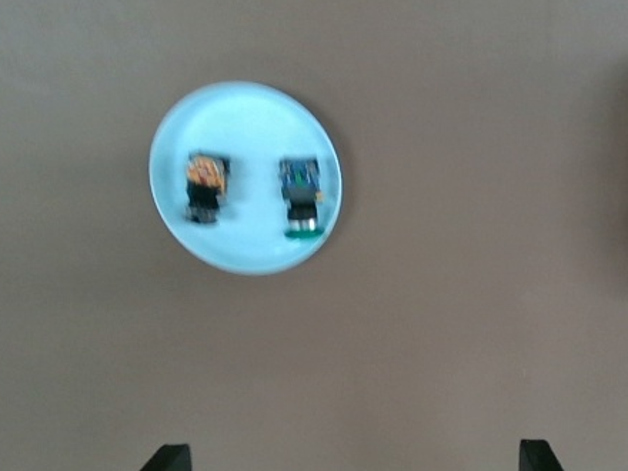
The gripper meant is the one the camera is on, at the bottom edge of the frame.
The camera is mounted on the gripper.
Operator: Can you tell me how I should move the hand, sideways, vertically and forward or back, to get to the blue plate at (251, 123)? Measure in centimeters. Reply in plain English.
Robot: Your fingertips get to the blue plate if you move the hand 12.6 cm to the left, 14.4 cm up and 37.7 cm forward.
